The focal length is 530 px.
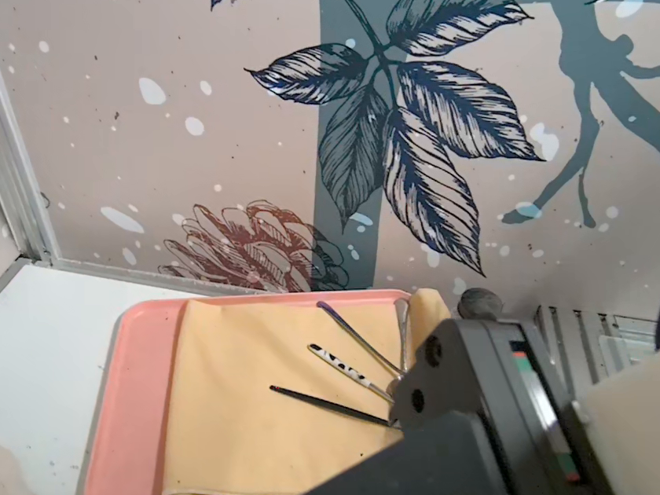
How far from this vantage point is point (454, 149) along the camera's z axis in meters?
0.612

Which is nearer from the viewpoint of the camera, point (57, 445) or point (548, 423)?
point (548, 423)

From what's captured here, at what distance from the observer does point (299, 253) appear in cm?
73.0

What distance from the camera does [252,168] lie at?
2.168ft

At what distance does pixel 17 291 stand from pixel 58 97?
250mm

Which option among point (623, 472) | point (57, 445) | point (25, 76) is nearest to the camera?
point (623, 472)

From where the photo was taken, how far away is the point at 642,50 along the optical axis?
529 mm

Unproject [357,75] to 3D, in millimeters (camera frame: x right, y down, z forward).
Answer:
(26, -171, 576)

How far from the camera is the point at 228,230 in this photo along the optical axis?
0.725m

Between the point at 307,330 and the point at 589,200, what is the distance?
0.349 metres

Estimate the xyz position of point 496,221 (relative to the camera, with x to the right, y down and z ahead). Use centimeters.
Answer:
(19.5, -2.7, 65.9)

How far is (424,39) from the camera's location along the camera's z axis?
547 millimetres

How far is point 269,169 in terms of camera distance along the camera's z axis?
2.158 feet

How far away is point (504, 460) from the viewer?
115mm

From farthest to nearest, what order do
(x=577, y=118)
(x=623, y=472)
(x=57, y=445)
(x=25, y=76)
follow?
(x=25, y=76), (x=577, y=118), (x=57, y=445), (x=623, y=472)

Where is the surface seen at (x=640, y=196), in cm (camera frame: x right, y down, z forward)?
(33.5, -5.1, 61.5)

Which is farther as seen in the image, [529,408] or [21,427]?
[21,427]

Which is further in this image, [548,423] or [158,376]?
[158,376]

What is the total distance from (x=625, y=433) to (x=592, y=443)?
0.011m

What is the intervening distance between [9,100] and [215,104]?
0.281 metres

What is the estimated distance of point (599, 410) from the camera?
0.125m

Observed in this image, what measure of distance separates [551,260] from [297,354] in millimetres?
332

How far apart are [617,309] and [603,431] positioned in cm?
66.4
